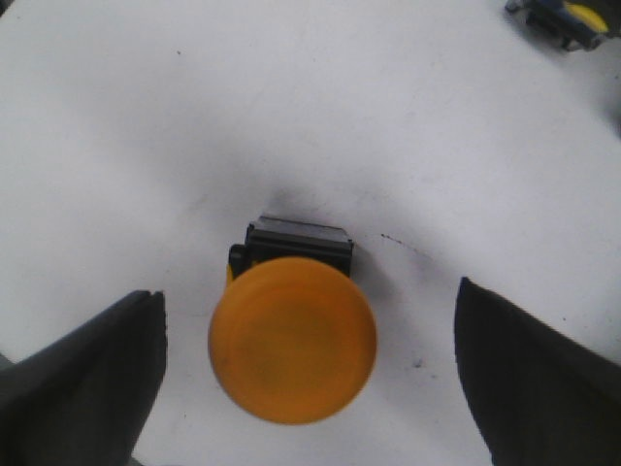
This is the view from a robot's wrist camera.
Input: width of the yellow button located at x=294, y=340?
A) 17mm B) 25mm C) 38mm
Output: C)
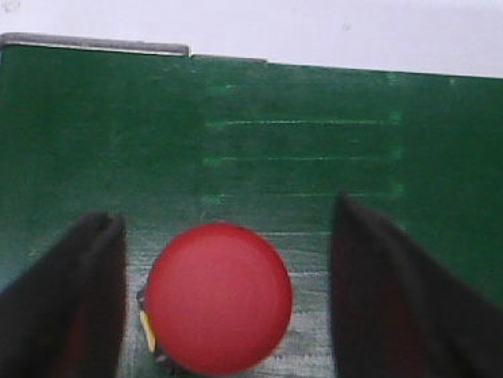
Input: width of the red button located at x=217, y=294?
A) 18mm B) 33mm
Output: B)
